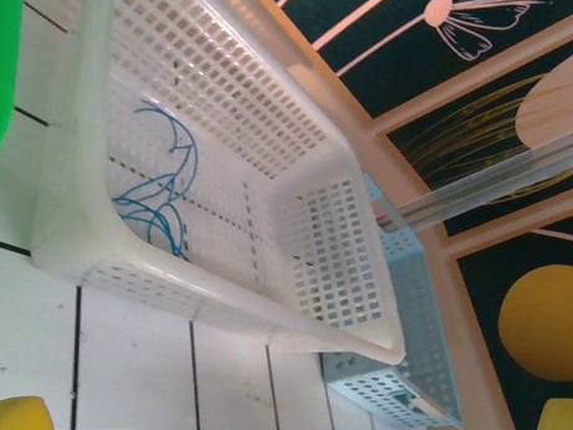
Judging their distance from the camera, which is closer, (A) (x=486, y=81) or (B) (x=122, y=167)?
(B) (x=122, y=167)

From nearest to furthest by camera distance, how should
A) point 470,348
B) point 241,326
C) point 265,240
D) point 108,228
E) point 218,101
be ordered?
1. point 108,228
2. point 241,326
3. point 218,101
4. point 265,240
5. point 470,348

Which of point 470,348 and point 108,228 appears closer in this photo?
point 108,228

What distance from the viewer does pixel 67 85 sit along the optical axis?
32.7 centimetres

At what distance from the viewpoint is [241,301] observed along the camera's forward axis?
261 mm

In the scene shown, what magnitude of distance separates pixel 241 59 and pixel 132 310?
9.38 inches

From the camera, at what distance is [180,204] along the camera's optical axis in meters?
0.425

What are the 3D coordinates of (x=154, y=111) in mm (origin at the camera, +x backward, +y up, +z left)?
(-440, 91, 116)

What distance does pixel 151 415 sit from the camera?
30.8cm

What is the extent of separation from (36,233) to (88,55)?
106 millimetres

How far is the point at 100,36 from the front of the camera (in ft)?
0.824

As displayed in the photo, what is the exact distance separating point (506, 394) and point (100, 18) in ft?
2.456

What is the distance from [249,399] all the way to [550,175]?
2.166ft

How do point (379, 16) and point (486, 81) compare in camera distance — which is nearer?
point (379, 16)

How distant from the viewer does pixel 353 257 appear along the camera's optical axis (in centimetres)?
50.0

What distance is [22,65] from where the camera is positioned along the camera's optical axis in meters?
0.340

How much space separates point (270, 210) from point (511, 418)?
50.3 centimetres

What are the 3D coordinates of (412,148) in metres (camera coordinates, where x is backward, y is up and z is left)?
(-0.767, 0.102, -0.194)

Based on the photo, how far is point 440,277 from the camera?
86.1 centimetres

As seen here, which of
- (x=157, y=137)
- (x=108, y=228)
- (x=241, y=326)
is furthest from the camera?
(x=157, y=137)

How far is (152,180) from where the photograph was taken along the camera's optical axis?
15.82 inches

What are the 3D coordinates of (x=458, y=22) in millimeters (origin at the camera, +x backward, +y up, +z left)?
(-574, 220, -197)

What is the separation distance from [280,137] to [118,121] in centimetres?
17.9
